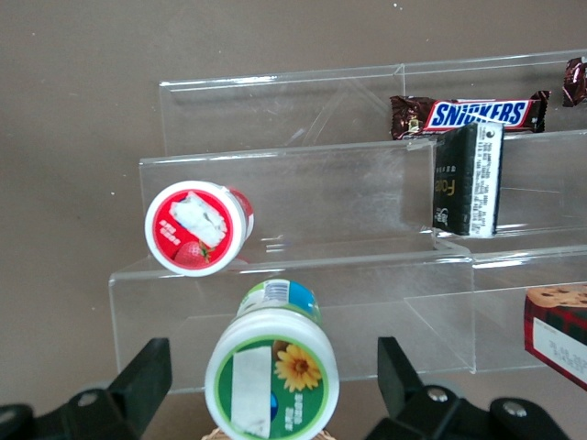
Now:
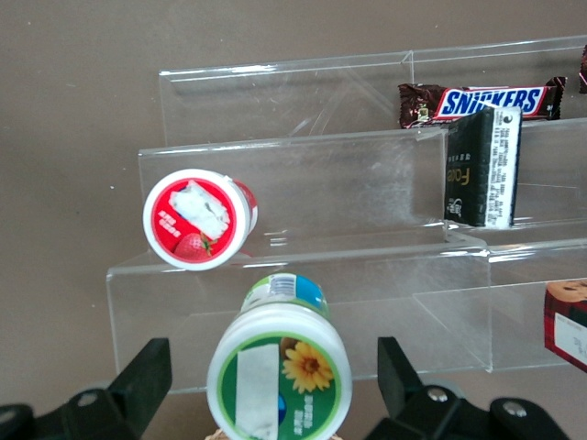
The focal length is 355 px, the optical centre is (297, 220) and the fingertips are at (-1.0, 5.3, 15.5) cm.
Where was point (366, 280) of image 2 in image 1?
[356, 285]
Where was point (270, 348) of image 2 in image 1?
[264, 350]
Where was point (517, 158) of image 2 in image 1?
[499, 170]
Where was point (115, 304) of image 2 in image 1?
[116, 308]
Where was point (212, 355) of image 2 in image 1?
[209, 356]
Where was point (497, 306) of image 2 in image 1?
[481, 310]
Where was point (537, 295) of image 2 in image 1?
[519, 300]
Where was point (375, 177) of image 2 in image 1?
[367, 186]
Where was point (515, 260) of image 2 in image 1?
[497, 267]
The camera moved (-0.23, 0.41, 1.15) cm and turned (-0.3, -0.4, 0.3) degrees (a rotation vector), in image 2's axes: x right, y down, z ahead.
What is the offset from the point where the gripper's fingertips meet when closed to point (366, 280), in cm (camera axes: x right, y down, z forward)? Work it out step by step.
Same point in image 1: (356, 285)
Lens distortion: small
With the camera's turn undone = (356, 285) rotated by (0.3, 0.4, -0.3) degrees = (359, 283)
Parallax in x = 359 - 366 = -7 px, too small to triangulate
Depth ~ 21.2 cm
Right of the camera = (x - centre x) * depth / focal length = (366 - 297) * 21.2 / 355 = 4.1 cm
Down from the camera = (y - centre y) * depth / focal length = (280 - 220) * 21.2 / 355 = 3.6 cm
From the fingertips = (right, down, depth) - fingertips = (4.1, 3.6, 21.2) - (-1.0, 5.3, 15.5) = (5.1, -1.7, 5.7) cm
Would closing now pinch that exact spot? no
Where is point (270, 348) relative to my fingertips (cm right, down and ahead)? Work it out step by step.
Same point in image 1: (264, 350)
Lens distortion: small
With the camera's turn undone = (264, 350) rotated by (0.3, 0.4, -0.3) degrees = (267, 348)
Parallax in x = 267 - 270 = -3 px, too small to triangulate
Depth ~ 12.7 cm
Right of the camera = (x - centre x) * depth / focal length = (270 - 297) * 12.7 / 355 = -1.0 cm
Down from the camera = (y - centre y) * depth / focal length = (348 - 220) * 12.7 / 355 = 4.6 cm
From the fingertips = (right, down, depth) - fingertips = (-1.0, 4.6, 12.7) - (-1.0, 5.3, 15.5) = (0.0, -0.7, -2.8) cm
Would closing now pinch that exact spot? maybe
